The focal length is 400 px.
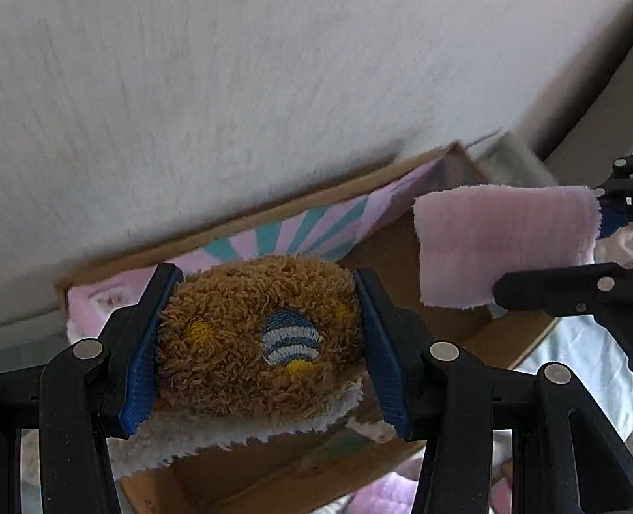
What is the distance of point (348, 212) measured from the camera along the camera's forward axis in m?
0.280

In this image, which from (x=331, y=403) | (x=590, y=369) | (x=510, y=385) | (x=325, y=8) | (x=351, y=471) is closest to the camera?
(x=510, y=385)

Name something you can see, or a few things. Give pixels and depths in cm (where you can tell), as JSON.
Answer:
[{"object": "brown plush toy", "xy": [261, 333], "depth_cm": 10.1}, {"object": "pink fleece cloth", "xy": [502, 242]}, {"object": "pale blue table cover", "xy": [587, 361], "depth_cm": 34.3}, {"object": "open cardboard box", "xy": [332, 491], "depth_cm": 19.3}]

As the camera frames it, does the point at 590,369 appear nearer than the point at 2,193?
No

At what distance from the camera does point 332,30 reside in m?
0.161

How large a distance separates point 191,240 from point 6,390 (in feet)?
0.539

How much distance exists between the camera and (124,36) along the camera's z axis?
0.109m

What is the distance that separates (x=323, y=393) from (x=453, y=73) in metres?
0.242

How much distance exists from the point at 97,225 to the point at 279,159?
0.356 ft

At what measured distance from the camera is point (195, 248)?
22.4cm

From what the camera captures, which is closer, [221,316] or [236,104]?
[221,316]

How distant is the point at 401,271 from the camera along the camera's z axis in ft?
1.098

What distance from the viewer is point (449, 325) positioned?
12.53 inches

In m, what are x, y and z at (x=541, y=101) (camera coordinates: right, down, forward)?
(0.286, -0.176, 0.415)

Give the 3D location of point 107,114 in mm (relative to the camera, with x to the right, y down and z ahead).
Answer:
(-81, -54, 134)

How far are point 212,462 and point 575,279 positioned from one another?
24.4 centimetres

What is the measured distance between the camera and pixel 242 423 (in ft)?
0.331

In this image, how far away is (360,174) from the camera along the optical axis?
300 mm
